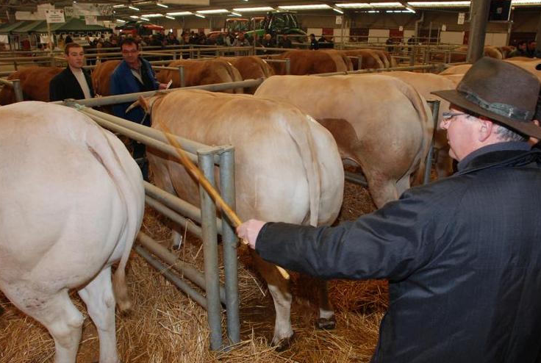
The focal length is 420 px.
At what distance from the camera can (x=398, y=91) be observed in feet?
12.2

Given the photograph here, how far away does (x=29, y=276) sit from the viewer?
189 centimetres

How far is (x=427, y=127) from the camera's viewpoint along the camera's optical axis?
369 centimetres

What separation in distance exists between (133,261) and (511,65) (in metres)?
3.03

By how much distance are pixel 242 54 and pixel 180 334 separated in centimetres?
1373

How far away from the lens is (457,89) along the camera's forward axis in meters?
1.40

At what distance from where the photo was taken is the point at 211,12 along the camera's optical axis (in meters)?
38.4

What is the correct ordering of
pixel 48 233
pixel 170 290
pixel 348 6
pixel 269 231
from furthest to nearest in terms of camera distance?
pixel 348 6 → pixel 170 290 → pixel 48 233 → pixel 269 231

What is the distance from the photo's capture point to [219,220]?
7.29 feet

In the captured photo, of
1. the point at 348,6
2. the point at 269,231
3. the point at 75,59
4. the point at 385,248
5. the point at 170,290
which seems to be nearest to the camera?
the point at 385,248

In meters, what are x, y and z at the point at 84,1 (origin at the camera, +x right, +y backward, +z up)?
(-9.42, -21.55, 9.12)

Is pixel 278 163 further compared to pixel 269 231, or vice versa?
pixel 278 163

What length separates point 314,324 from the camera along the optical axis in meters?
2.93

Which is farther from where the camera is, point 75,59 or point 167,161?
point 75,59

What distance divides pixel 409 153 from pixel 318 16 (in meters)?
32.6

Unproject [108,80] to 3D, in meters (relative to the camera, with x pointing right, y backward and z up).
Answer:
(-3.22, -8.44, 2.01)

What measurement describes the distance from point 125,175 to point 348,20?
32.8 m

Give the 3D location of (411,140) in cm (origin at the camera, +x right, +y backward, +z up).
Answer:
(121, -365, 35)

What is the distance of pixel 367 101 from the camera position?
147 inches

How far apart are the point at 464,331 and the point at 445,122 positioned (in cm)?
67

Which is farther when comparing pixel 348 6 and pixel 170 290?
pixel 348 6

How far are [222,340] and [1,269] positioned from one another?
1.18 metres

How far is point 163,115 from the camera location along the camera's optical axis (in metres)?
3.41
